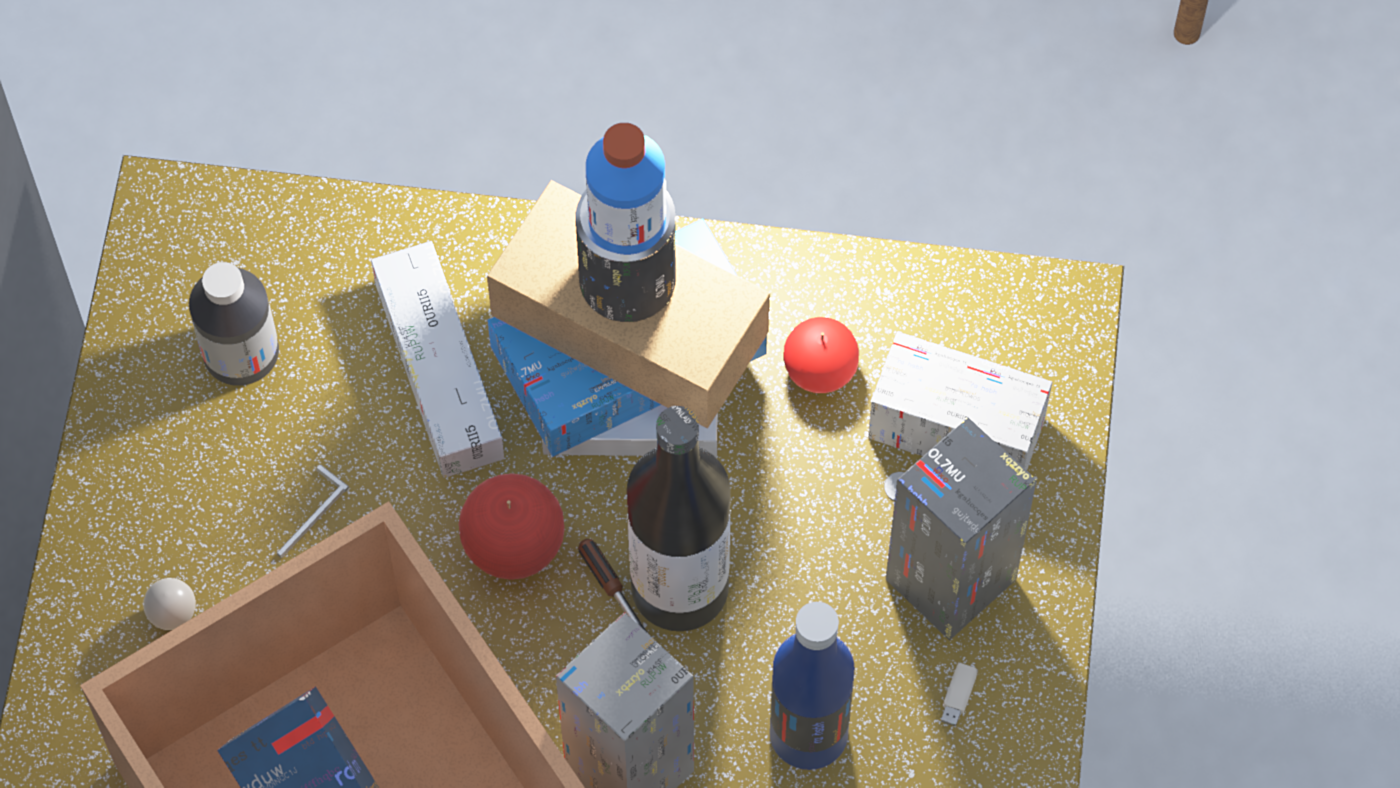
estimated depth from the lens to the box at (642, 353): 9.2 ft.
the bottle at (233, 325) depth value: 9.5 ft.
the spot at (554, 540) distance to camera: 9.4 ft.
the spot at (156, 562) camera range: 9.5 ft.
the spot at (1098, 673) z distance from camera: 11.6 ft.
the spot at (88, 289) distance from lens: 12.2 ft.
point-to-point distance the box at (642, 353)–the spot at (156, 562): 1.4 ft.
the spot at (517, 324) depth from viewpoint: 9.5 ft.
